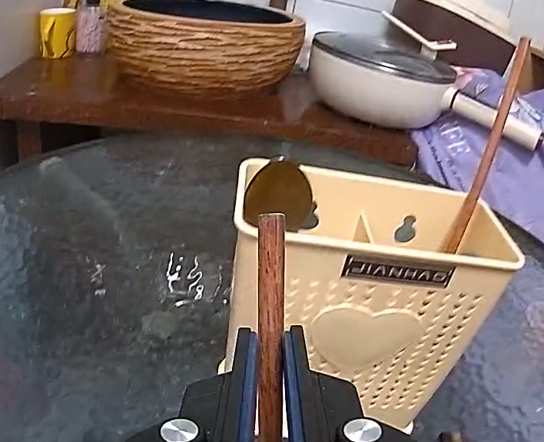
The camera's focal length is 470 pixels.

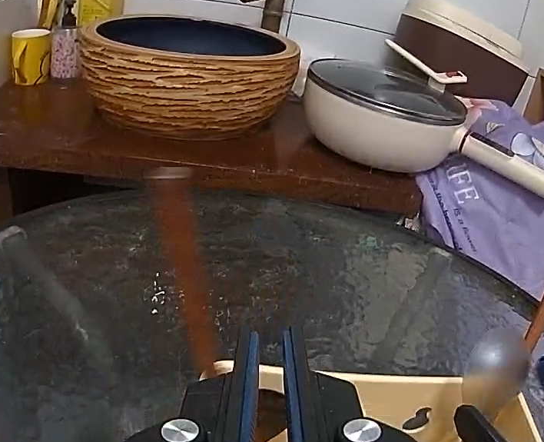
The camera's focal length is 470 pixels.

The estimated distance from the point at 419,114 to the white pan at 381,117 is 5.8 centimeters.
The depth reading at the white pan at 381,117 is 66.6 centimeters.
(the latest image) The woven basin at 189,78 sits 62.8 centimeters from the camera.
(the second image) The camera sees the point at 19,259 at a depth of 42.4 centimeters.
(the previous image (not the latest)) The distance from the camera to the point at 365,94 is 76.8 centimeters.
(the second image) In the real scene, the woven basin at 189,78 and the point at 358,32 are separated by 55.9 centimeters, point to point.
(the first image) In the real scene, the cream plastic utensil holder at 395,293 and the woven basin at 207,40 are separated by 60.5 centimeters, point to point.
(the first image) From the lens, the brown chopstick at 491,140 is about 25.3 centimeters away.
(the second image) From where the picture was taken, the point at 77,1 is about 90.9 centimeters away.
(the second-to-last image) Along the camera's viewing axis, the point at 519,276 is 48.8 centimeters out.
